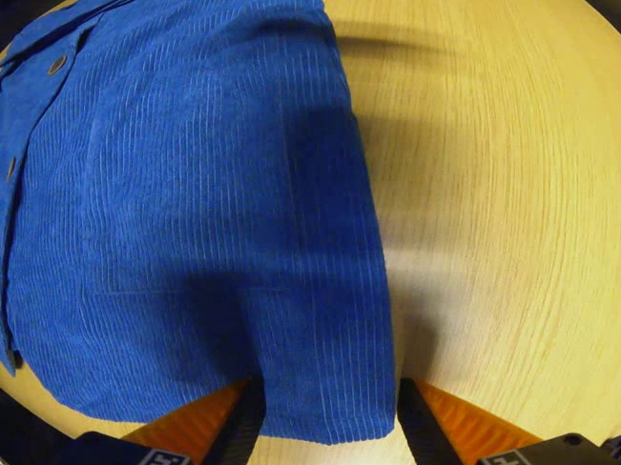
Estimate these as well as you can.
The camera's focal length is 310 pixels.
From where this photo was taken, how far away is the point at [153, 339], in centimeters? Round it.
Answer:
The camera sees the point at [153, 339] at a depth of 13 centimeters.
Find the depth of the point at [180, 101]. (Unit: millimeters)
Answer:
The point at [180, 101] is at a depth of 135 millimeters.
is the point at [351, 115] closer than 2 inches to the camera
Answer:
nope
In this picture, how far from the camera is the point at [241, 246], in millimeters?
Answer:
Along the camera's viewing axis, the point at [241, 246] is 126 millimeters out.
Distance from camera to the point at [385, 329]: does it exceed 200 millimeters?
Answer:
nope
